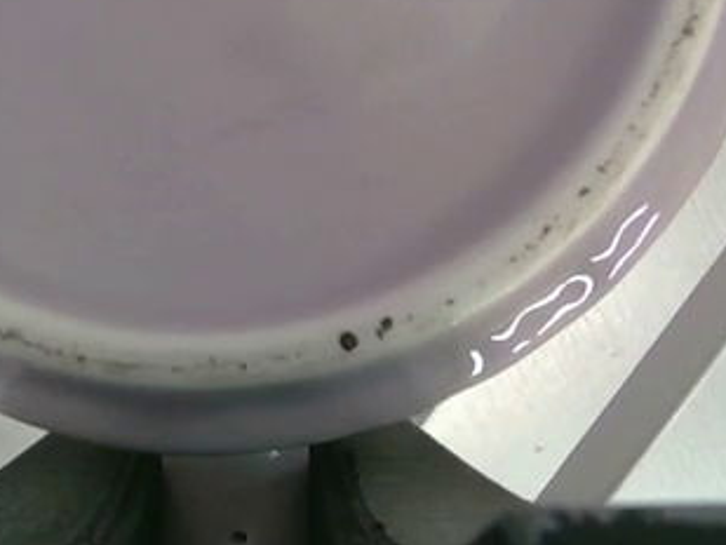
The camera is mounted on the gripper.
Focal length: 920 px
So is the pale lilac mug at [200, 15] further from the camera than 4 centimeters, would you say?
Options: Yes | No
Yes
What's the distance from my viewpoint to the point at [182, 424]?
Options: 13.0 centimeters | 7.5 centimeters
7.5 centimeters
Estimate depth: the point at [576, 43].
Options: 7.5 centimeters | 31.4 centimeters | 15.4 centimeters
7.5 centimeters
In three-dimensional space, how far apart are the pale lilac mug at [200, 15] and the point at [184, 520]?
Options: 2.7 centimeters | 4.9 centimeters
4.9 centimeters
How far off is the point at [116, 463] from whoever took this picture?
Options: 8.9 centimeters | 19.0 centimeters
8.9 centimeters
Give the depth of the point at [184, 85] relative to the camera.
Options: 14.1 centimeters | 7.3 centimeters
7.3 centimeters
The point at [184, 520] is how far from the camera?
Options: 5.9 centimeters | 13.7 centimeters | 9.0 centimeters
9.0 centimeters
